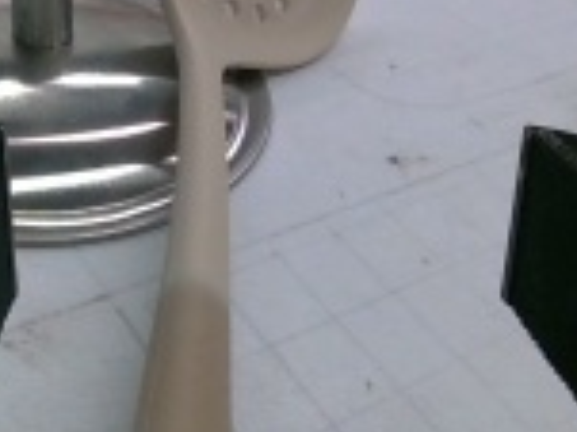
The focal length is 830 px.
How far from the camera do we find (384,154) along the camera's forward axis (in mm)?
264

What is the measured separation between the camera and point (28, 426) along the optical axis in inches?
6.63

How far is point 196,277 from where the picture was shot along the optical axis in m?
0.17

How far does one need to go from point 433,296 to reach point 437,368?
0.93 inches

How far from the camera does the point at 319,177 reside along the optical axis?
24.9cm

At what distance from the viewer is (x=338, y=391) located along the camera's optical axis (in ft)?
0.63

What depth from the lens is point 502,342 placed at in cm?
21.3

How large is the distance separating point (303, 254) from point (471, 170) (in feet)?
0.24

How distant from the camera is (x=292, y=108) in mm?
275

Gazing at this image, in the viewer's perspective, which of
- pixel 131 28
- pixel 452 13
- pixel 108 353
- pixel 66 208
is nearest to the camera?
pixel 108 353

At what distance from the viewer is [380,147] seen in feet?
0.87

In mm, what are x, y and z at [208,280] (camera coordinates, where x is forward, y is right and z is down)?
(174, -17, 13)

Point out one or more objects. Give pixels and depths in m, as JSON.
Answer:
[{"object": "handle", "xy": [185, 391], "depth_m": 0.153}]

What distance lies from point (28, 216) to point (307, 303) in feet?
0.24

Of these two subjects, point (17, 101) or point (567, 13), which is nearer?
point (17, 101)

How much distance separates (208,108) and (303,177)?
1.62 inches

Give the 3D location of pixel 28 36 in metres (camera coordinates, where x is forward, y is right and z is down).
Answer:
(0.241, -0.079, -0.054)

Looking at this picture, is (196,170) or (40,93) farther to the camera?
(40,93)
